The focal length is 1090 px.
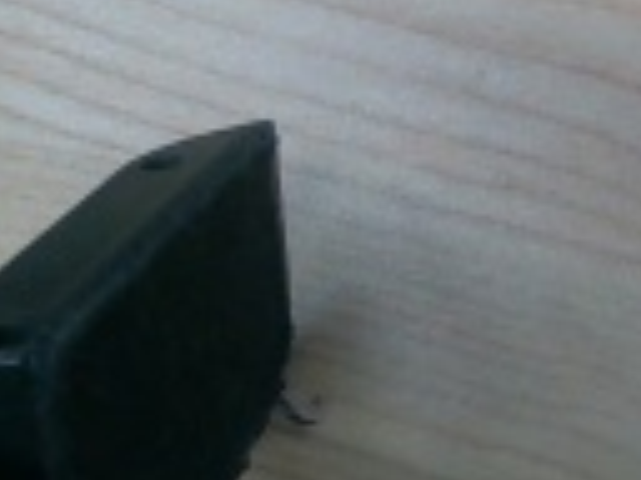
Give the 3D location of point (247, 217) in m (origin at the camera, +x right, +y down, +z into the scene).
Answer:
(-0.005, -0.002, 0.088)

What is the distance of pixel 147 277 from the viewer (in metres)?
0.075

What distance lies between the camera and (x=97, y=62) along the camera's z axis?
130 mm

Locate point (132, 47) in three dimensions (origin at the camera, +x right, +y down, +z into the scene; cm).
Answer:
(-2.0, -2.2, 13.0)

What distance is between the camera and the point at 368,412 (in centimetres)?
10.8

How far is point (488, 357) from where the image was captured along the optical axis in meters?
0.106

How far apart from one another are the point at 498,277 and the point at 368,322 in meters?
0.013

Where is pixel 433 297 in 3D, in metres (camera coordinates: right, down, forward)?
(0.011, 0.006, 0.110)

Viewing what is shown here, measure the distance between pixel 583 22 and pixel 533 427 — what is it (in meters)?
0.045

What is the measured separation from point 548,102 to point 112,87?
4.8cm

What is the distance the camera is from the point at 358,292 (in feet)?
0.369

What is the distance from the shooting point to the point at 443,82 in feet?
0.389

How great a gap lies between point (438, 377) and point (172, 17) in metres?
0.053

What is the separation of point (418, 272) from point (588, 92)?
0.087 feet

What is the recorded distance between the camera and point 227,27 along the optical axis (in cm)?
12.8

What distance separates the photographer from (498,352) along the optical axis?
0.106 metres

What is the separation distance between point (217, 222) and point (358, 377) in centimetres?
3.2

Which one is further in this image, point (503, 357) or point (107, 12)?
point (107, 12)

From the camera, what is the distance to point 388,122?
0.119 metres
